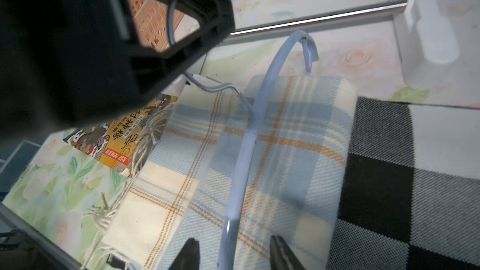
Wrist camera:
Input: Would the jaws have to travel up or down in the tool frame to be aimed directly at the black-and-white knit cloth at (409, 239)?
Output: down
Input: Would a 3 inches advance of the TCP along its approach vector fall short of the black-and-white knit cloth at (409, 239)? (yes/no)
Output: no
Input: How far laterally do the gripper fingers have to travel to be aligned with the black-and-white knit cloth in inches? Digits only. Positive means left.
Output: -6.8
